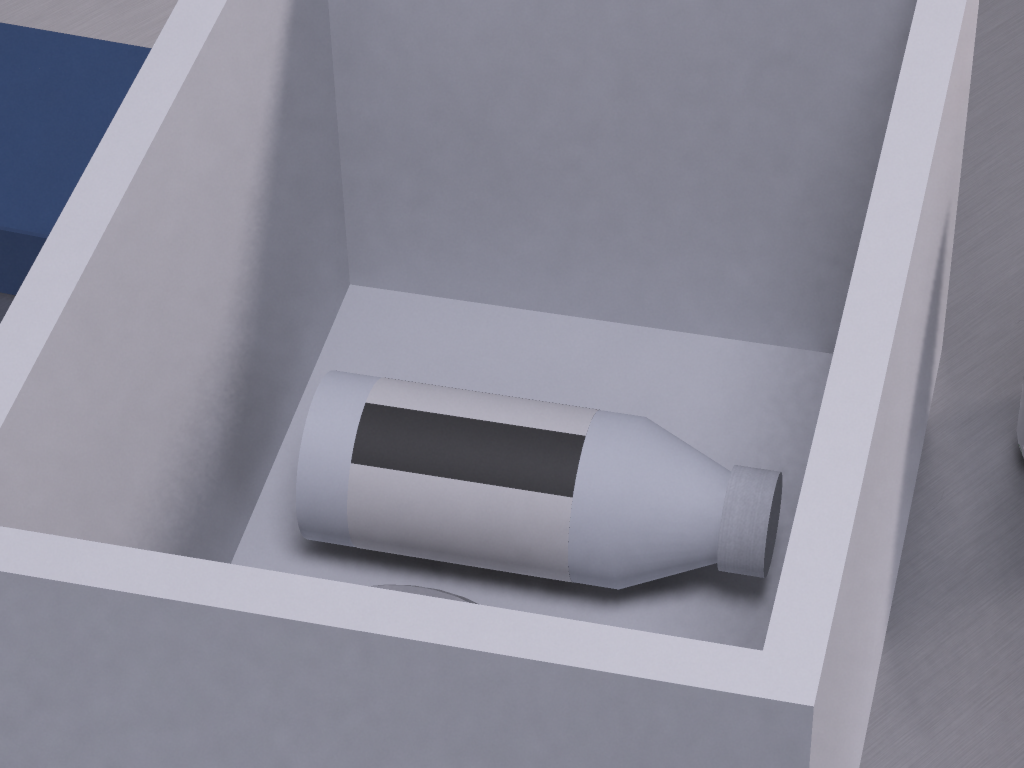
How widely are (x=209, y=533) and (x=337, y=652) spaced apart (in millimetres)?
219

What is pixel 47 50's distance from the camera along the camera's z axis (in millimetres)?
986

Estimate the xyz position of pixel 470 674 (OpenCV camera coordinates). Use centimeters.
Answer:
(-0.9, 6.0, 60.0)

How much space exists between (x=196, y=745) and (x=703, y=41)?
293 millimetres

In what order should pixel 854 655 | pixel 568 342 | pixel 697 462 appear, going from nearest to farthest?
pixel 854 655
pixel 697 462
pixel 568 342

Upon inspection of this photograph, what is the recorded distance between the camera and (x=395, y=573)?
84.0 centimetres

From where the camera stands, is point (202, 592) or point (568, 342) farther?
point (568, 342)

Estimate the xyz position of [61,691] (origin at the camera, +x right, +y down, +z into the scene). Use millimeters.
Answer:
(-98, 67, 636)

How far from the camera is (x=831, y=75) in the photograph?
2.736 ft

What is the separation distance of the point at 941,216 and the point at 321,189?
19.7cm

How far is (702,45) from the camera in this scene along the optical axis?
83.8 cm

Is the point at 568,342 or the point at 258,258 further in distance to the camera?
the point at 568,342

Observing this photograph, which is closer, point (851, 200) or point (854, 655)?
point (854, 655)

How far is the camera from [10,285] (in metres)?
0.934

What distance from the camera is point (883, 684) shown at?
31.87 inches

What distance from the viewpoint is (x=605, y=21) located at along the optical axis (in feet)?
2.756

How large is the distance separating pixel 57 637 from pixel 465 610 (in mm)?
90

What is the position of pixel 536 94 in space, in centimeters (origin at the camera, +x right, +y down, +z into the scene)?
(0.7, -8.5, 86.4)

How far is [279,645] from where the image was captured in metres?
0.608

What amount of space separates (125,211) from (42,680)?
0.129m

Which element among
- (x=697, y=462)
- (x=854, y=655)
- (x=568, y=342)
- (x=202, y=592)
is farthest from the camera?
(x=568, y=342)

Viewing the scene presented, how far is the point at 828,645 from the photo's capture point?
0.597 metres

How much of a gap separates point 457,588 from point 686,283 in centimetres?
13.0
